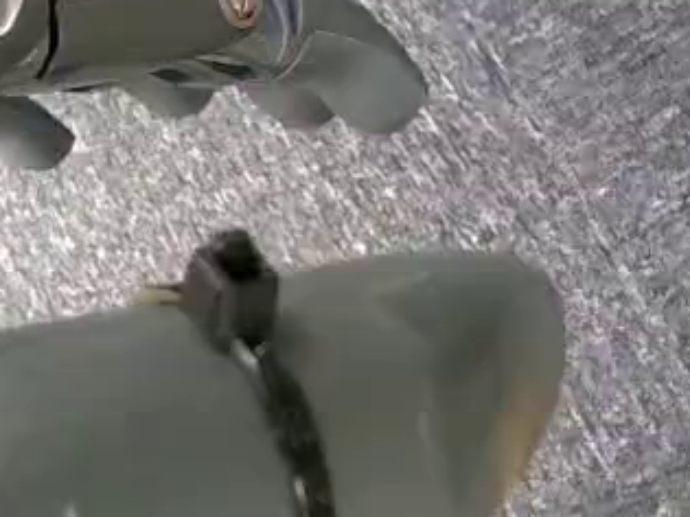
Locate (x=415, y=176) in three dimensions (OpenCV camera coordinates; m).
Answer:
(0.043, -0.053, 0.645)

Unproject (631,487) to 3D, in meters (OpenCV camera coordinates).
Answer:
(0.164, 0.134, 0.567)

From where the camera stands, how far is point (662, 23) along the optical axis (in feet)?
1.957

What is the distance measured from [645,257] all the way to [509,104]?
128mm

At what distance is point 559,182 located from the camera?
1.991 ft

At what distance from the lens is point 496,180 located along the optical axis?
623 millimetres

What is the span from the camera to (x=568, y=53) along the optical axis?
615 mm

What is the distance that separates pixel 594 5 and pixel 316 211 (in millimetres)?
214

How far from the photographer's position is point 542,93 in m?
0.618

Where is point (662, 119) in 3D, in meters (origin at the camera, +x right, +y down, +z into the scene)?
(0.180, -0.079, 0.589)

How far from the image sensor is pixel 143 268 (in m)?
0.724

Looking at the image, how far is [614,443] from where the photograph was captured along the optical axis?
0.575 m

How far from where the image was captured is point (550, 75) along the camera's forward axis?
2.025 feet

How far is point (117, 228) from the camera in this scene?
0.737 m
